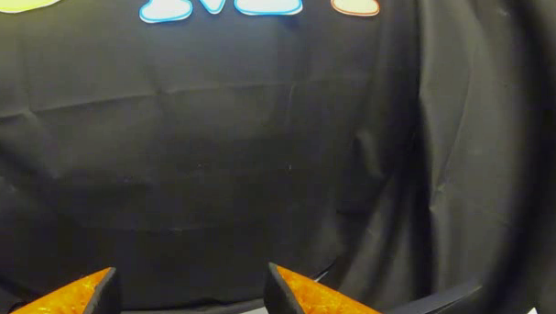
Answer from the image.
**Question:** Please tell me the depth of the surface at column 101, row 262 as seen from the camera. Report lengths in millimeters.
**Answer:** I'd estimate 730 millimeters.

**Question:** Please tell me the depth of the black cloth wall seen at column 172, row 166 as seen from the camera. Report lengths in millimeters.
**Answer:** I'd estimate 691 millimeters.

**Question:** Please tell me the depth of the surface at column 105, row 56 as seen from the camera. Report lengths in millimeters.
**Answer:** I'd estimate 540 millimeters.

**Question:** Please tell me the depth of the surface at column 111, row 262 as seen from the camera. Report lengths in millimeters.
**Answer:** I'd estimate 740 millimeters.

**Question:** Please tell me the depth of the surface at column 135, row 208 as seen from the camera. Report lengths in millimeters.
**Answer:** I'd estimate 700 millimeters.

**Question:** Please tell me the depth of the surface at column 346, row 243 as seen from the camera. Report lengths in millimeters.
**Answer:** I'd estimate 1048 millimeters.

